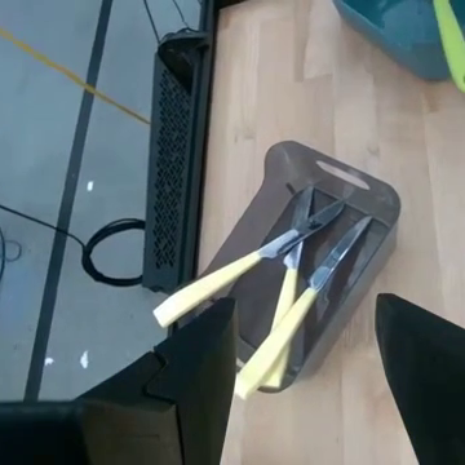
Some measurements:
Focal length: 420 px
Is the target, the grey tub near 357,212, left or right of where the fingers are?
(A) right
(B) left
A
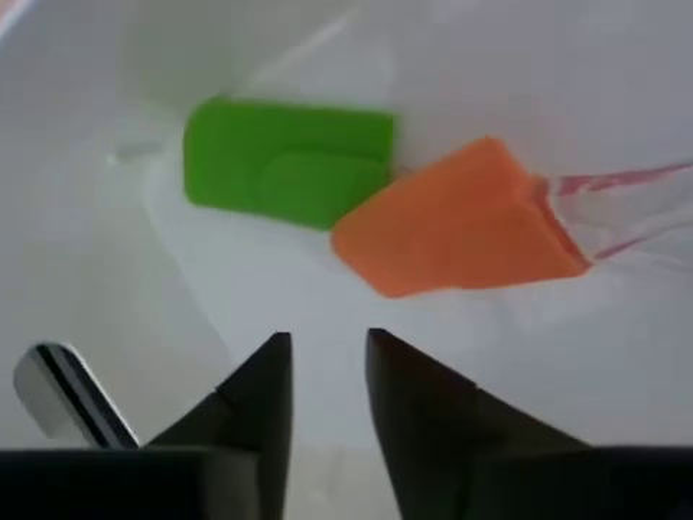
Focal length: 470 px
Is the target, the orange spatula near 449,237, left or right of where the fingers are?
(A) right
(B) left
A
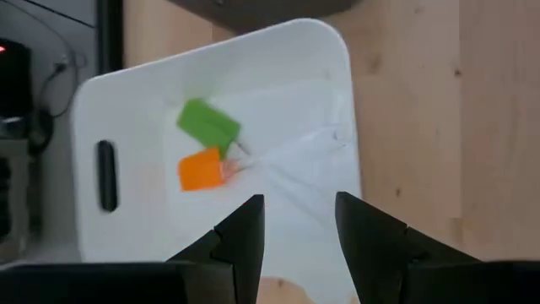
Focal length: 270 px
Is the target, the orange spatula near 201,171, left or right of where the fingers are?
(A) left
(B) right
A
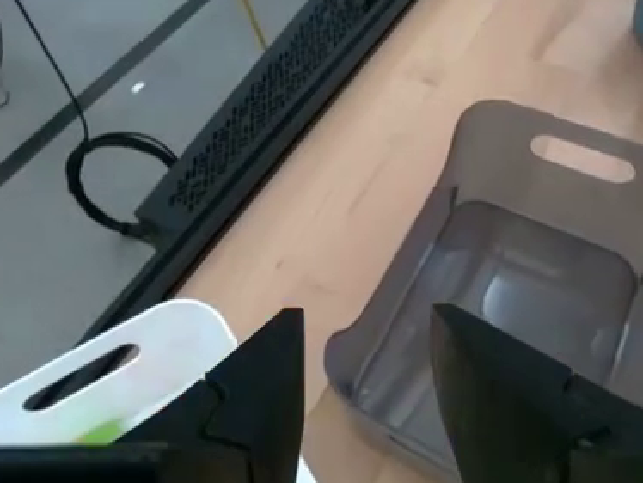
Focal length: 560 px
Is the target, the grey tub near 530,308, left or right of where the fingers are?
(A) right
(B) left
A
